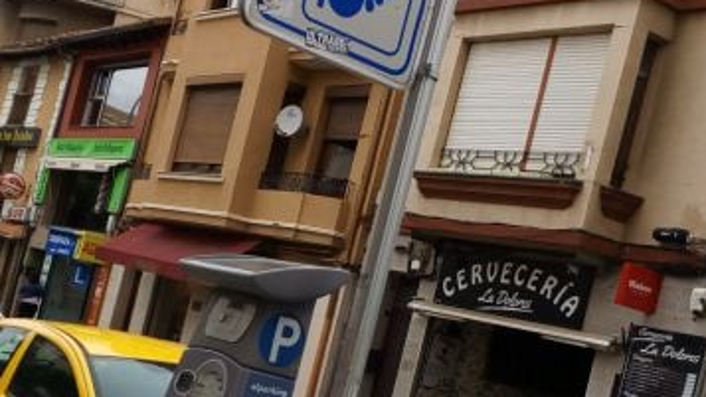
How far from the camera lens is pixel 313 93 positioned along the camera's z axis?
22.4 meters

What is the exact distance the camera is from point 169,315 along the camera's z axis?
25881 mm

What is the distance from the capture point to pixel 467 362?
18645mm

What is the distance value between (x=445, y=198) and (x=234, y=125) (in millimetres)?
6287

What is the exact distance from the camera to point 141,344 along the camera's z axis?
7.96 m

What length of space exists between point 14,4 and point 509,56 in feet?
80.0

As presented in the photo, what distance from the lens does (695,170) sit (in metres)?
15.5

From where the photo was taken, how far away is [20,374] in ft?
25.1

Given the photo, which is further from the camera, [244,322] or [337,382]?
[244,322]

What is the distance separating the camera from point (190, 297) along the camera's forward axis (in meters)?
24.4

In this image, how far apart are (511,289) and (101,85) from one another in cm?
1728

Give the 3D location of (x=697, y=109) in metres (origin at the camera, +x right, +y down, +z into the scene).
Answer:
(4.32, -1.10, 15.78)

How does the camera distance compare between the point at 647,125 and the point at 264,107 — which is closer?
the point at 647,125

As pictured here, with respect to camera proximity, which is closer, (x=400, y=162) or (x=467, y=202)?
(x=400, y=162)

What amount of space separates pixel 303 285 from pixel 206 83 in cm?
2040

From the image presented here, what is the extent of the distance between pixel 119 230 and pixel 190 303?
13.3 feet

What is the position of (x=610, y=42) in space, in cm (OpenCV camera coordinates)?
(331, -201, 1621)

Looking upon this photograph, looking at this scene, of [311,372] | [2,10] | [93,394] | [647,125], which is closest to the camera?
[93,394]

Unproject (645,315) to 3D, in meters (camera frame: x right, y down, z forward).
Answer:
(3.61, 1.45, 15.22)

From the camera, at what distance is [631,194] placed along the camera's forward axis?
15880 mm

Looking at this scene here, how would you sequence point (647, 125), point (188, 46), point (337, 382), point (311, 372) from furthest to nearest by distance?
point (188, 46) → point (311, 372) → point (647, 125) → point (337, 382)

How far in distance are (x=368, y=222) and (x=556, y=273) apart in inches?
184

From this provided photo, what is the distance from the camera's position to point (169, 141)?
24.9 meters
